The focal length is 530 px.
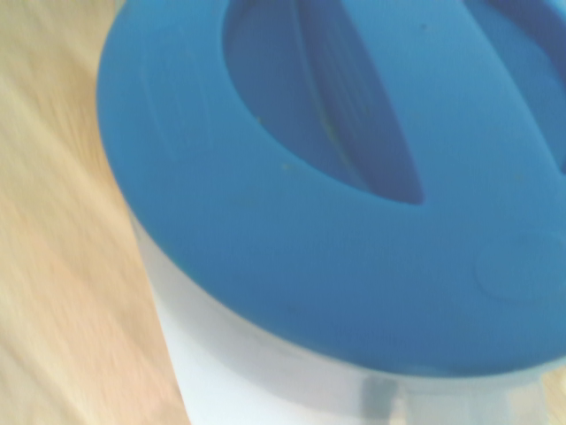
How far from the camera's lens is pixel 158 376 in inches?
14.28

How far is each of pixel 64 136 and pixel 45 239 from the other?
3.10 inches

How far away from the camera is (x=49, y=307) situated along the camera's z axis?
1.196 ft

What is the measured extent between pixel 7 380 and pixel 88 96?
209 millimetres

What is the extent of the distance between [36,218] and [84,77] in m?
0.12

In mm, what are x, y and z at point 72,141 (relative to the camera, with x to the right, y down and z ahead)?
(-156, -54, 401)

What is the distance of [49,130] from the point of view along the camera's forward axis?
1.313 ft

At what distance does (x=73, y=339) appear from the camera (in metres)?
0.36

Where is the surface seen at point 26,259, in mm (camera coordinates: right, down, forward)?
(-176, 32, 371)

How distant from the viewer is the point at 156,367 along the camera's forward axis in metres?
0.36

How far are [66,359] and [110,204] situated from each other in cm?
10.9

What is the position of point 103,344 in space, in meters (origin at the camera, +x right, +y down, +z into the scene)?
(-0.120, 0.088, 0.363)

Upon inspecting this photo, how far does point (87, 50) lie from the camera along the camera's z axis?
42.3 cm

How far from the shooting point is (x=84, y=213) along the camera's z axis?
387 millimetres

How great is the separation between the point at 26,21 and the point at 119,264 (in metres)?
0.21

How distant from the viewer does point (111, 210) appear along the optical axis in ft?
1.28

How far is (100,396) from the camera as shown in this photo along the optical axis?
0.35 meters

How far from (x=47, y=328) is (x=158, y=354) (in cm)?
7.5
